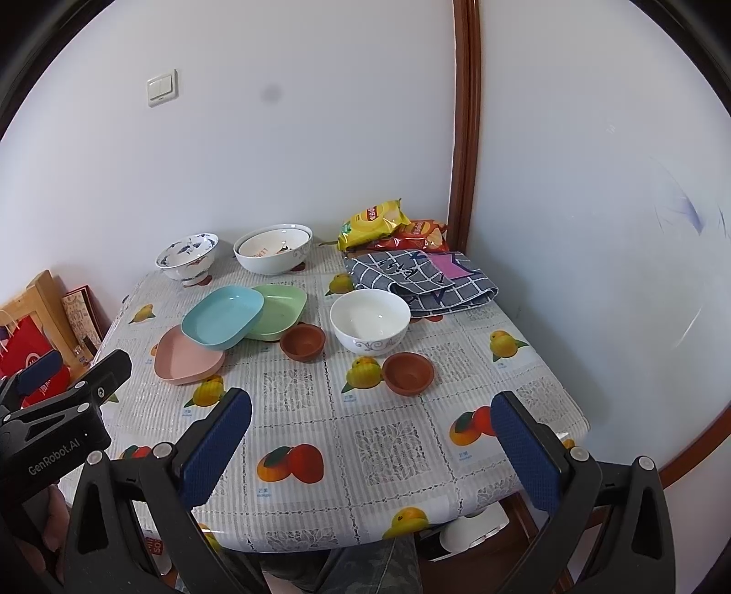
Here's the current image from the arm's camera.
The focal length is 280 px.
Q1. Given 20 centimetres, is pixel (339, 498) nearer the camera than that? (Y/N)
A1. N

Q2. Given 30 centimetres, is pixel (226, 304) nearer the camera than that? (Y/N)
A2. N

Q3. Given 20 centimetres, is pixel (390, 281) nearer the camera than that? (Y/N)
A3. N

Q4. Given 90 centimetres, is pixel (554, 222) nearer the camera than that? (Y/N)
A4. Y

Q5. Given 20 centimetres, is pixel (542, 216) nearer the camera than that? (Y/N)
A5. N

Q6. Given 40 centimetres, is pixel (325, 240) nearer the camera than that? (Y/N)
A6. N

